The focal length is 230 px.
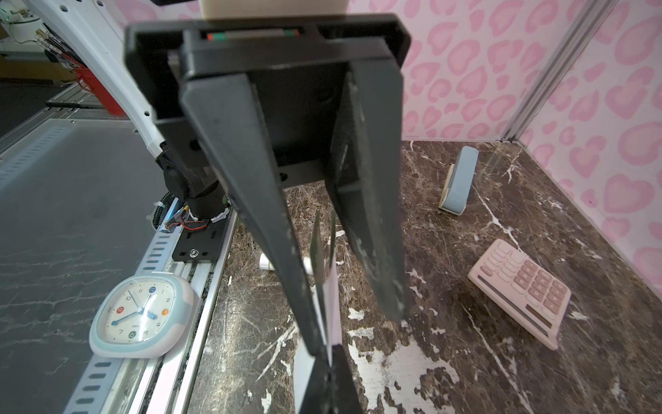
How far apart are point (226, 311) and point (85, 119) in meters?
0.660

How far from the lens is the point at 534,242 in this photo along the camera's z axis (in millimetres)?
432

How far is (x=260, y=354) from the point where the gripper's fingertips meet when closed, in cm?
25.7

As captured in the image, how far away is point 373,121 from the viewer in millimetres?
74

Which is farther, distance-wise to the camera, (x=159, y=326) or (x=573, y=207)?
(x=573, y=207)

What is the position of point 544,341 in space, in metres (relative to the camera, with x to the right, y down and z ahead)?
(0.265, 0.154, 0.285)

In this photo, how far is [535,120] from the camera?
629mm

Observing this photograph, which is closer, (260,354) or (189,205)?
(260,354)

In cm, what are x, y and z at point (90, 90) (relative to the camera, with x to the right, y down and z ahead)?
(-63.6, -29.3, 61.8)

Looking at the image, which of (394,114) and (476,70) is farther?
(476,70)

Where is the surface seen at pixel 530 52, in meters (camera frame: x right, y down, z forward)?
(0.478, -0.347, 0.552)

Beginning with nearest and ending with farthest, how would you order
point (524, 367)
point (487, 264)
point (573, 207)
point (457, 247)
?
1. point (524, 367)
2. point (487, 264)
3. point (457, 247)
4. point (573, 207)

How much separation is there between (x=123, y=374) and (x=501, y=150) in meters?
0.842

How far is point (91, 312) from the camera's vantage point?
31.7 centimetres

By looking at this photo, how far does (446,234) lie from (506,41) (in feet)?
1.511

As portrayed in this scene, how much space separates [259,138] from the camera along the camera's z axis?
6.5 cm

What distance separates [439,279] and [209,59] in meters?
0.405

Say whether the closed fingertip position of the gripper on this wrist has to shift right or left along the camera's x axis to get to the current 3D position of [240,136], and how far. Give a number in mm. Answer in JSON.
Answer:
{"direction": "left", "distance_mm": 23}

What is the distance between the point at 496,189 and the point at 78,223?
82.0 centimetres

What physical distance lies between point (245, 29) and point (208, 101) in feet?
0.102

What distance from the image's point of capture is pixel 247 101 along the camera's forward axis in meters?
0.065

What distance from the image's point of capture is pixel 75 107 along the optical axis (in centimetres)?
63.7

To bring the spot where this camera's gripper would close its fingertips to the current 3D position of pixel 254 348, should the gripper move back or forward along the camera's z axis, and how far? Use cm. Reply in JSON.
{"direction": "forward", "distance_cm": 20.9}

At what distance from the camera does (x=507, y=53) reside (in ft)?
1.813

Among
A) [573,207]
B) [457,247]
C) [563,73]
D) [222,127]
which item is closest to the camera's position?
[222,127]

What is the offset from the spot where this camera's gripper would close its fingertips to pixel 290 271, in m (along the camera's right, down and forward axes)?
(-0.010, -0.034, -0.030)

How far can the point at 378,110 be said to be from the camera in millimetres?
75
